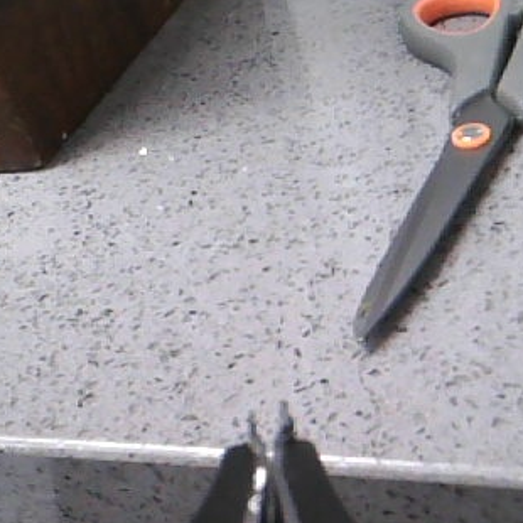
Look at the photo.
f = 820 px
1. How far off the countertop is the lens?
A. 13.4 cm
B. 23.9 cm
A
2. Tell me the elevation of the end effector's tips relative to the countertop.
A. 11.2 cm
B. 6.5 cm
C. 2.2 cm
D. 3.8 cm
D
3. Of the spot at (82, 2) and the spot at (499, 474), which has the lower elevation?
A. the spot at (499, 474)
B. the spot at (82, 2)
A
